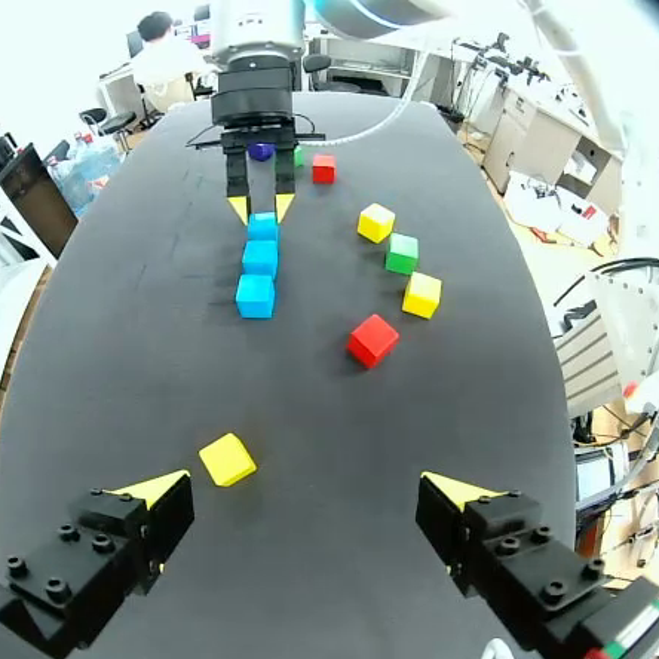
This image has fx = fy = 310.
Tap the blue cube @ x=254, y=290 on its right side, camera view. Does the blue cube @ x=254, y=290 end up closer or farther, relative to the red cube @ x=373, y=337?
farther

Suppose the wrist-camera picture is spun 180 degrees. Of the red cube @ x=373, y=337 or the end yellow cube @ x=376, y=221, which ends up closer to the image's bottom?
the end yellow cube

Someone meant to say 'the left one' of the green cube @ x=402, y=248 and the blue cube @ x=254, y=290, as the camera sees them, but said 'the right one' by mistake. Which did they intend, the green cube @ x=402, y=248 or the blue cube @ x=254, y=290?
the blue cube

